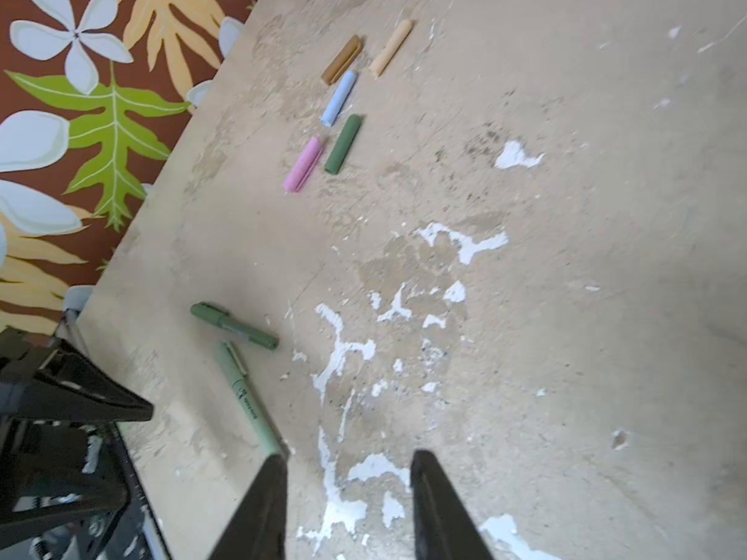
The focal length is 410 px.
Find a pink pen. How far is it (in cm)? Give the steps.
Pixel: (310, 155)
Opposite edges: (288, 192), (319, 140)
Apparent size = √((319 − 288)² + (192 − 140)²) = 61 px
Physical size ≈ 5.7 cm
Distance from the camera = focal length × physical size / apparent size = 410 × 5.7 / 61 = 38.3 cm
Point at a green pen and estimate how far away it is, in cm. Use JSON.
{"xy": [228, 359], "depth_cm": 37.3}
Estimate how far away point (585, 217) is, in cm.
24.1
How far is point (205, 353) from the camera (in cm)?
41.3
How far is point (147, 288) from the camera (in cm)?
54.4
